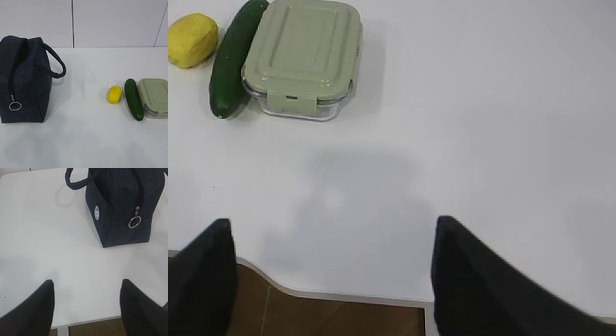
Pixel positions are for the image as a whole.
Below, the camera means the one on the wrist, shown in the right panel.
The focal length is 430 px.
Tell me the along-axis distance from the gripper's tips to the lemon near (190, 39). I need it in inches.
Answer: 14.5
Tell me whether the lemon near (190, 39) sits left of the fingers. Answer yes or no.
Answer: yes
